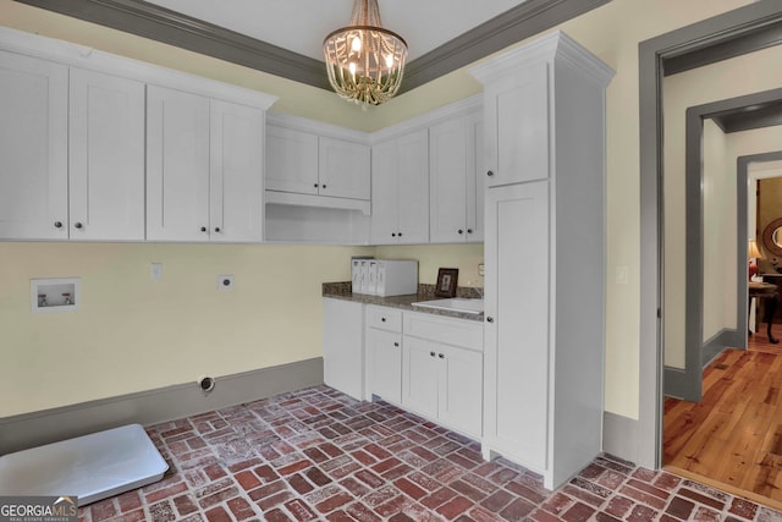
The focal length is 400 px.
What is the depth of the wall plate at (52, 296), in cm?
265.0
